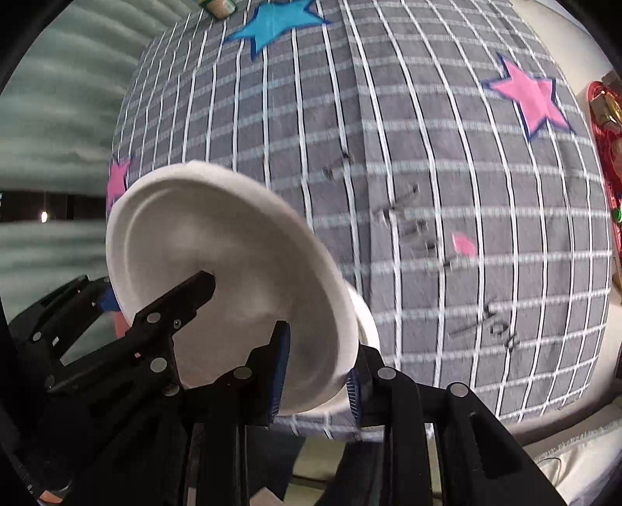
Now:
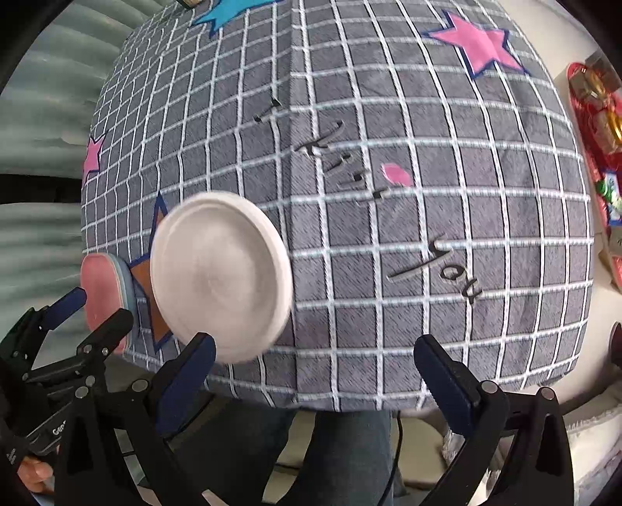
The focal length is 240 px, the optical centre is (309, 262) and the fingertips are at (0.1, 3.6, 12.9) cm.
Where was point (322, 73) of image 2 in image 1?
[393, 124]
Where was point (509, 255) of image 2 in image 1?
[543, 311]
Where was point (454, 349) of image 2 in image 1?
[493, 389]
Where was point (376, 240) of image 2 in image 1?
[442, 304]
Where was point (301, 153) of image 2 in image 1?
[379, 221]
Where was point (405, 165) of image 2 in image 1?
[471, 235]
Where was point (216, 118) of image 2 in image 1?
[276, 164]
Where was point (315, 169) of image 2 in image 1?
[392, 237]
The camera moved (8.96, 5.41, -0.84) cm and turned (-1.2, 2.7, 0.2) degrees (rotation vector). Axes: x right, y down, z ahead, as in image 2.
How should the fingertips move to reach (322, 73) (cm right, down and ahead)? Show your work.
Match in image 1: (393, 124)
Lens distortion: too large to triangulate
Estimated depth: about 17.8 cm
Right of the camera: about 1.3 cm
Down from the camera: about -18.3 cm
From the fingertips = (right, down, depth) - fingertips = (1.3, -18.3, 17.8) - (0.1, 3.6, 12.9) = (1.2, -21.9, 4.9) cm
Between the fingers? no
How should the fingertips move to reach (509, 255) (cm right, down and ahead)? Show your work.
Match in image 1: (543, 311)
Lens distortion: too large to triangulate
Estimated depth: about 15.6 cm
Right of the camera: about 17.5 cm
Down from the camera: about -0.6 cm
From the fingertips = (right, down, depth) - fingertips = (17.5, -0.6, 15.6) - (0.1, 3.6, 12.9) = (17.4, -4.2, 2.7) cm
Between the fingers? no
